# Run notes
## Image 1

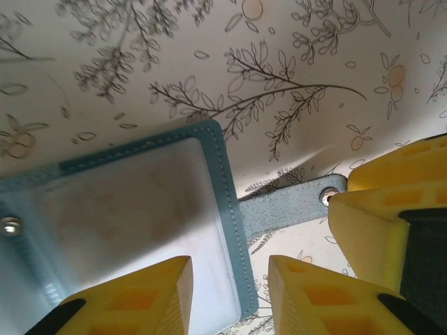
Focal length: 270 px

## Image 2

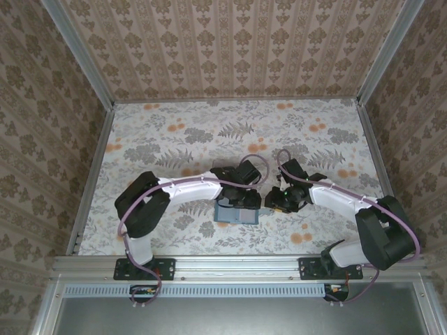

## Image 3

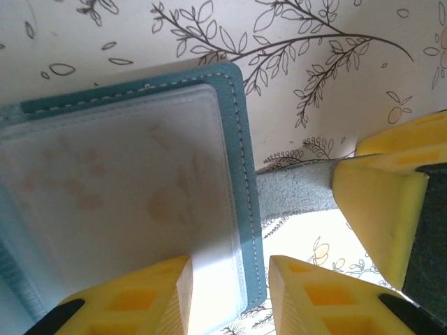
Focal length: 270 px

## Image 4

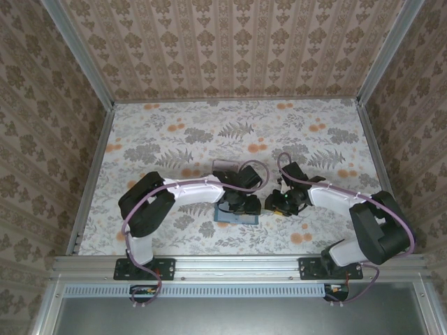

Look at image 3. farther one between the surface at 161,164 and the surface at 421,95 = surface at 421,95
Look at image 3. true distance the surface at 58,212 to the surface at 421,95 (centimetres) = 15.5
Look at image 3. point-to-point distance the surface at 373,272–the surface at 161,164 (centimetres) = 15.5
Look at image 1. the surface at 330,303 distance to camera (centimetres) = 7.0
